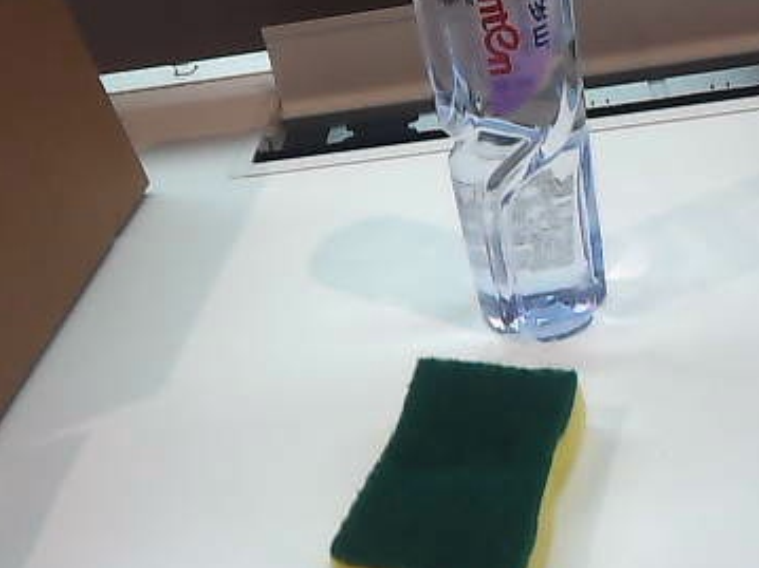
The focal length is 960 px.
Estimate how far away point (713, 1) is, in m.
0.65
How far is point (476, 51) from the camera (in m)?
0.36
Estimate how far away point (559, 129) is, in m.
0.39
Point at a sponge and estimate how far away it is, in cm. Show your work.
Pixel: (447, 528)
Edge pixels: (375, 467), (553, 515)
Apparent span = √((553 - 375)² + (515 - 467)²) = 184 px
Actual span ≈ 6.9 cm
Depth = focal length × actual span / apparent span = 960 × 6.9 / 184 = 36.0 cm
